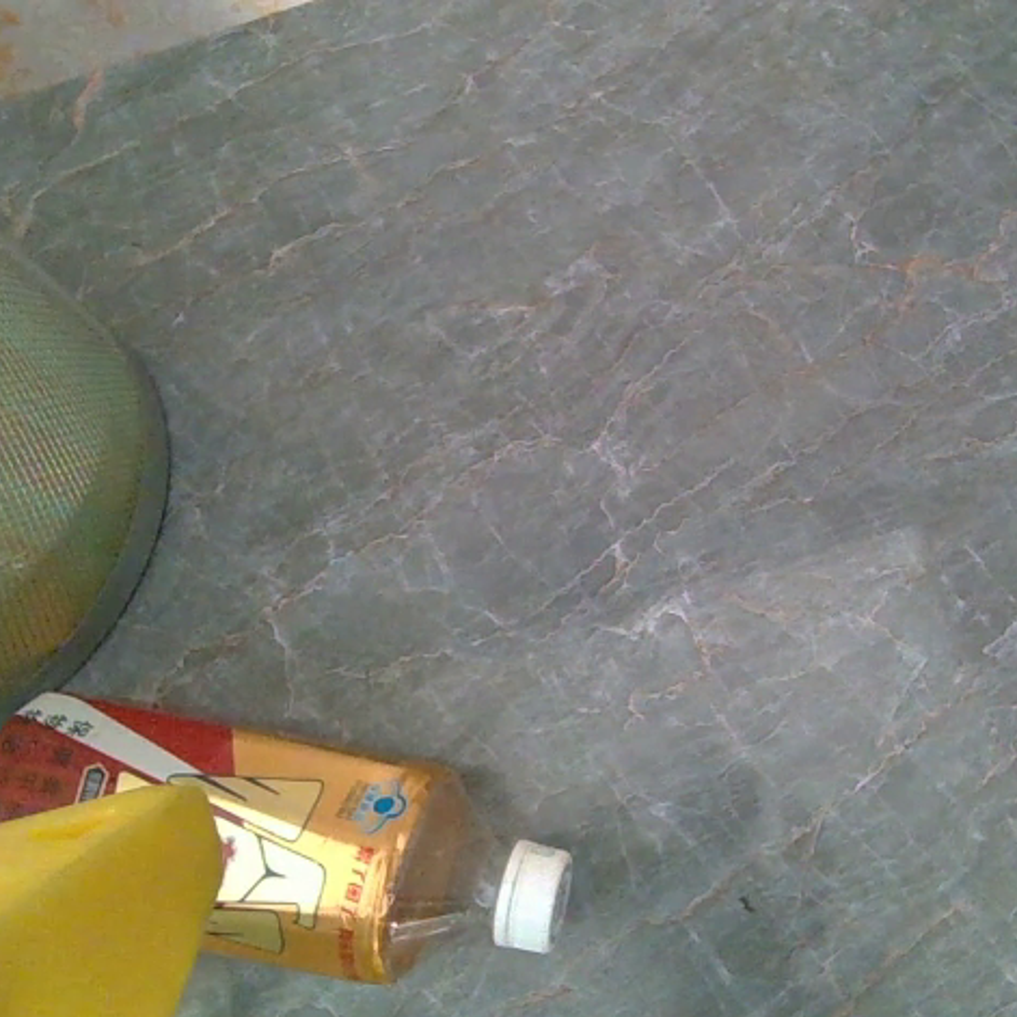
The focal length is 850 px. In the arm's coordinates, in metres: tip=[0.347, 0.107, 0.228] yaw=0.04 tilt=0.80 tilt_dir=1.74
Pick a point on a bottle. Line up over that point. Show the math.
Bottle: at (361, 862)
Going straight down, the gripper lands at: (715, 817)
Error right in the picture ≈ -0.098 m
Error up in the picture ≈ -0.012 m
Picture right, in the arm's axes = (cos(yaw), sin(yaw)) = (cos(0.04), sin(0.04)) = (0.999, 0.040)
Picture up, in the arm's axes = (-sin(yaw), cos(yaw)) = (-0.040, 0.999)
Move = error right × picture right + error up × picture up = -0.098 × (0.999, 0.040) + (-0.012) × (-0.040, 0.999) = (-0.097, -0.016) m
Goal = tip + move = (0.347, 0.107) + (-0.097, -0.016) = (0.250, 0.091) m
Distance to move = √((-0.097)² + (-0.016)²) = 0.098 m
Lined up before the move (within 0.02 m)? 0.098 ≥ 0.02, so no
